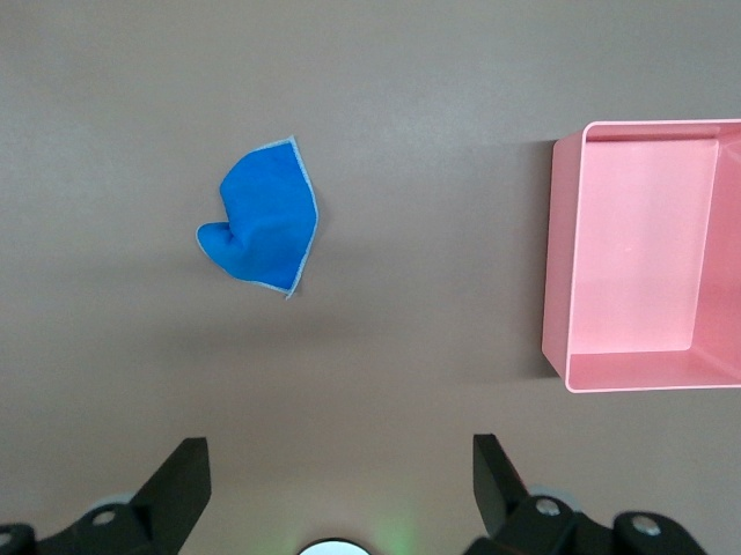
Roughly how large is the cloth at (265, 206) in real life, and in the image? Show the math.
True span ≈ 19.6 cm
Endpoints: (240, 278), (290, 137)
Span in pixels = √((290 − 240)² + (278 − 137)²) = 150 px
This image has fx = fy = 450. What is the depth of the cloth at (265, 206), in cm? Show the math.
Depth = focal length × true span / span in pixels = 450 × 19.6 / 150 = 58.8 cm
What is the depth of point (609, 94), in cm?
57.5
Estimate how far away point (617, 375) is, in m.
0.590
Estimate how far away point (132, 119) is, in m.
0.571
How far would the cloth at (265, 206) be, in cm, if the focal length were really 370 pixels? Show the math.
Depth = focal length × true span / span in pixels = 370 × 19.6 / 150 = 48.3 cm
